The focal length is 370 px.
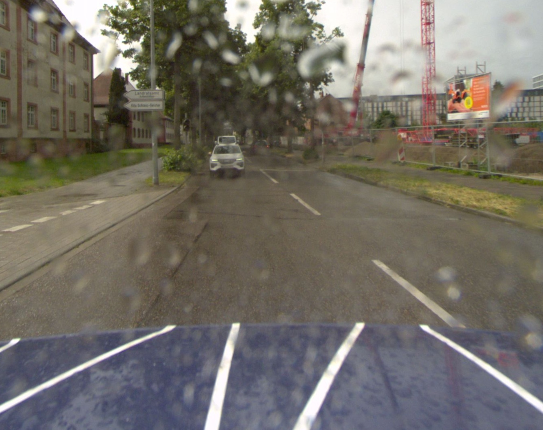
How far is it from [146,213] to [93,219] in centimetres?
120

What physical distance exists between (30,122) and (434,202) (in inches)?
1097

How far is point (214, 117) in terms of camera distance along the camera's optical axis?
61.8 meters

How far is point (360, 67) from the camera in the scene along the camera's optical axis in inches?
2914

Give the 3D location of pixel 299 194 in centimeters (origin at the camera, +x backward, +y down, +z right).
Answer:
(-1147, -67, 81)

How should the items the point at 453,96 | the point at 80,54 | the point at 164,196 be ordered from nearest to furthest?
the point at 164,196 < the point at 453,96 < the point at 80,54

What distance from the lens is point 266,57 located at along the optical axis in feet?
83.9

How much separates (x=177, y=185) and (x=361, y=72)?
70.6 metres

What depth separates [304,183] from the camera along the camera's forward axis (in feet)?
46.7

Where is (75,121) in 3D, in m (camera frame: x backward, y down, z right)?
(-33.29, -8.84, -19.25)

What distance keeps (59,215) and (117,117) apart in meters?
48.3

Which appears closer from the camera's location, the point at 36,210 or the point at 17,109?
the point at 36,210

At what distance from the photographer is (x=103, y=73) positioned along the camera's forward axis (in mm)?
56742

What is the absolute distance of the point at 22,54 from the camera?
904 inches

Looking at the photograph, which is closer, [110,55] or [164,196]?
[164,196]

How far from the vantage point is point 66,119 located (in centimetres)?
3113

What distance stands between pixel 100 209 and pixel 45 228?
1935mm

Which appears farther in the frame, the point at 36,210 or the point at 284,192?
the point at 284,192

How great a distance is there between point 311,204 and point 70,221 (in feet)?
18.6

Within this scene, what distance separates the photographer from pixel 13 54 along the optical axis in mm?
22213

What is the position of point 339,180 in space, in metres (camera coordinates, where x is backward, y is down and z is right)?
(-15.53, -1.46, 2.74)

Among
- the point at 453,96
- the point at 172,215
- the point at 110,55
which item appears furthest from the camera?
the point at 453,96

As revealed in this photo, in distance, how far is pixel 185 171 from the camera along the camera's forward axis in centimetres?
1781
